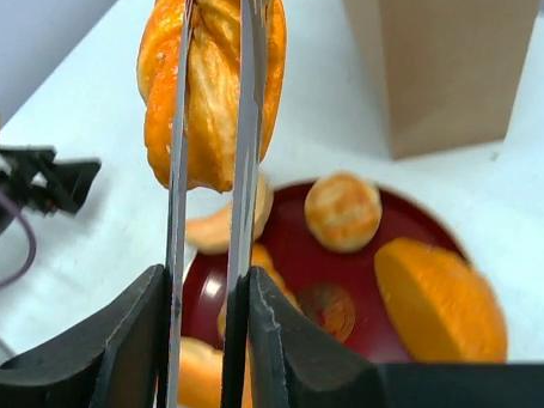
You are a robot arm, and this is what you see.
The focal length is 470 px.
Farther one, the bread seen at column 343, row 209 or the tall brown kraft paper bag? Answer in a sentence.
Given the bread seen at column 343, row 209 and the tall brown kraft paper bag, the farther one from the lens is the bread.
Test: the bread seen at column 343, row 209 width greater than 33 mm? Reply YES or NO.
YES
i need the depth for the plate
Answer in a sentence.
The camera sees the plate at a depth of 490 mm.
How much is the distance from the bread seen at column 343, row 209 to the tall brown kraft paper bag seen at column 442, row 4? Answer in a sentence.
The segment joining the bread seen at column 343, row 209 and the tall brown kraft paper bag seen at column 442, row 4 has a length of 197 mm.
